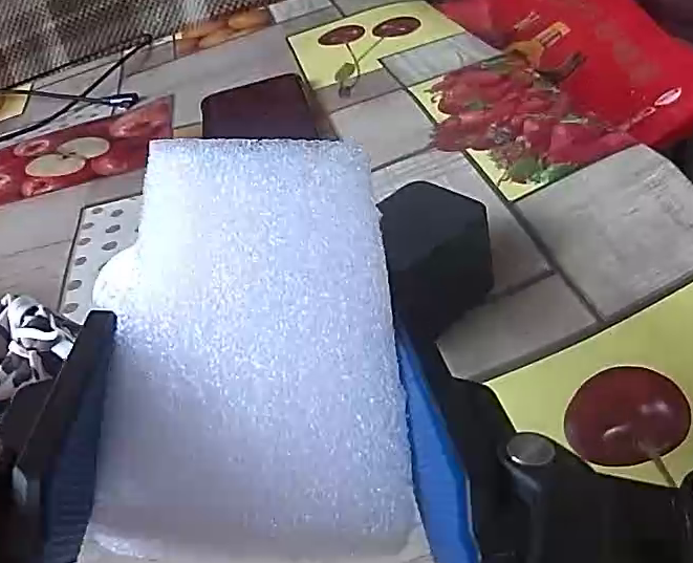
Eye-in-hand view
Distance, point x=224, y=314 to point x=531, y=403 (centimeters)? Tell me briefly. Around 12.6 cm, point to point.
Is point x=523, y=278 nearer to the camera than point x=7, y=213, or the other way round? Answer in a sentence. That would be point x=523, y=278.
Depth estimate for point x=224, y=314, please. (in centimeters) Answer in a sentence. I'd say 11.3 cm.
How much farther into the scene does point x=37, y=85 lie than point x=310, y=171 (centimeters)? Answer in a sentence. It's 46.6 cm farther away.
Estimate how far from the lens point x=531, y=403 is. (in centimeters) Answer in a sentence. The depth is 20.3 cm.
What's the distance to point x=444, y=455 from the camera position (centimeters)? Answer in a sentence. It's 8.7 cm away.
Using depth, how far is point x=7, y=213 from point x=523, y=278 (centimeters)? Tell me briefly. Straight line: 32.0 cm.
